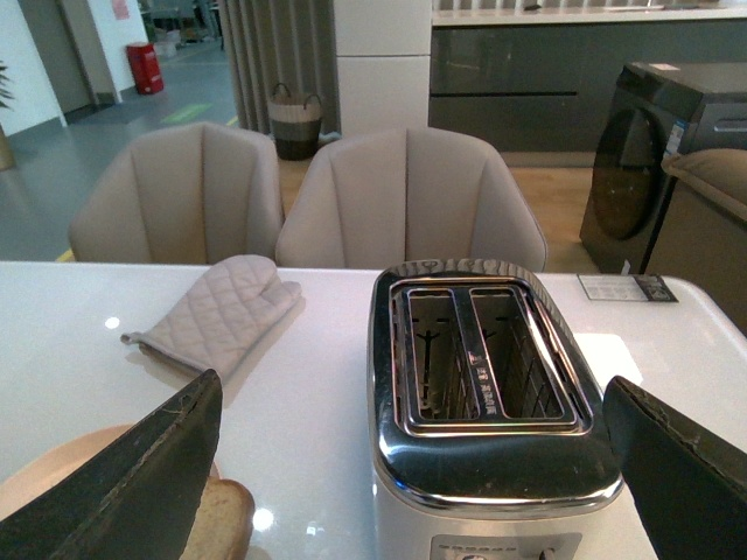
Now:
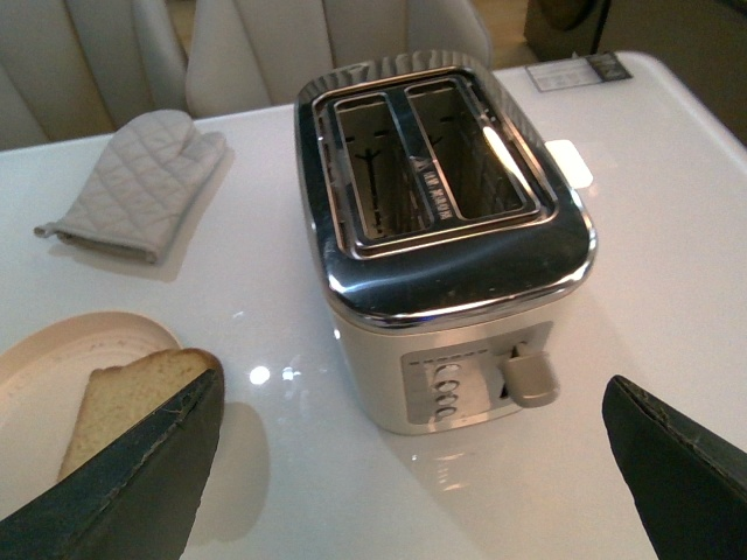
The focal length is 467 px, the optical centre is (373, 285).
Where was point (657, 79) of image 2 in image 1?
[702, 306]
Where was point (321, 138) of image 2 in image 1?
[392, 318]
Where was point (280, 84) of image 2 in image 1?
[356, 250]
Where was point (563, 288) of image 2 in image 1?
[593, 502]
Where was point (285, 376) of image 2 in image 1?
[309, 529]
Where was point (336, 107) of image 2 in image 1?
[409, 294]
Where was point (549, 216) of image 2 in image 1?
[584, 430]
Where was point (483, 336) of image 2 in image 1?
[513, 534]
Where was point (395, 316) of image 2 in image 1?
[433, 495]
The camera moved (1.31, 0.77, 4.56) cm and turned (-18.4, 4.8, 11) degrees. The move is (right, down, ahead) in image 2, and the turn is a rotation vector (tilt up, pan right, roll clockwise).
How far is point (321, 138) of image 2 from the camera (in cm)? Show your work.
Same point in image 1: (392, 318)
Lens distortion: small
Without the rotation = (392, 318) rotated by (18.4, -4.8, -11) degrees = (344, 166)
Disparity in y = 166 - 138 = 28 px
Pixels from centre = 166 - 285 = -119 px
Depth = (focal length * move down - pixels from centre * move ahead) / disparity = (467 * 0.77 - (-119) * 4.56) / 28 = (359.59 - (-542.64)) / 28 = 902.23 / 28 = 32.2 cm
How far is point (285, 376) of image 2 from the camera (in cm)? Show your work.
Same point in image 1: (309, 529)
Lens distortion: small
Without the rotation = (309, 529) rotated by (18.4, -4.8, -11) degrees = (307, 373)
Disparity in x = 307 - 285 = 22 px
Pixels from centre = 307 - 373 = -66 px
Depth = (focal length * move right - pixels from centre * move ahead) / disparity = (467 * 1.31 - (-66) * 4.56) / 22 = (611.77 - (-300.96)) / 22 = 912.73 / 22 = 41.5 cm
